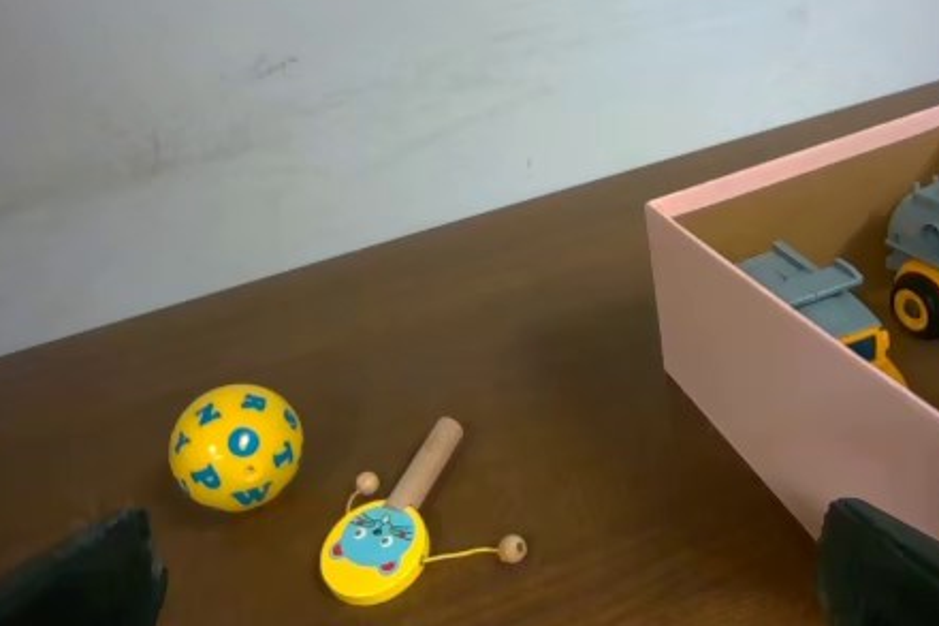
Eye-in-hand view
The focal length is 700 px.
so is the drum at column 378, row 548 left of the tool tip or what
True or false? True
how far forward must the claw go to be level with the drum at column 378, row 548 15.6 cm
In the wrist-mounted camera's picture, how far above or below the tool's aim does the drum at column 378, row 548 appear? Down 16.5 cm
